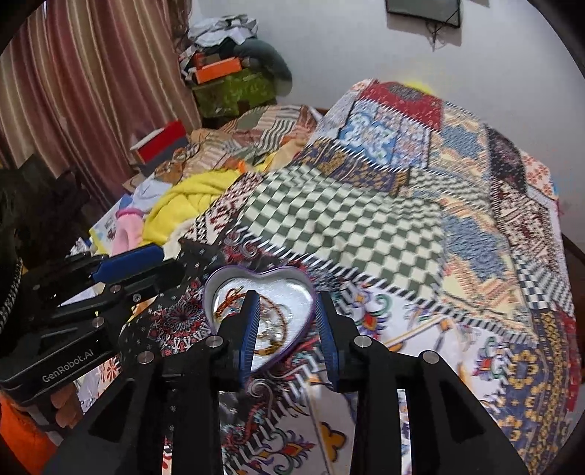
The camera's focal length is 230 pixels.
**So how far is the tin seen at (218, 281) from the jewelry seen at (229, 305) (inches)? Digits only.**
1.0

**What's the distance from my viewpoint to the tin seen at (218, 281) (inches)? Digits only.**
8.0

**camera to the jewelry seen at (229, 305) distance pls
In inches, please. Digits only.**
7.6

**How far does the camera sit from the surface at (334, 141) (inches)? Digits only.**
17.6

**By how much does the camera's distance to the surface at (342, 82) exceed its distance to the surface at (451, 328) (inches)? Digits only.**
41.0

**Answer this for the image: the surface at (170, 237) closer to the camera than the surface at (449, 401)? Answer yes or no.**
no

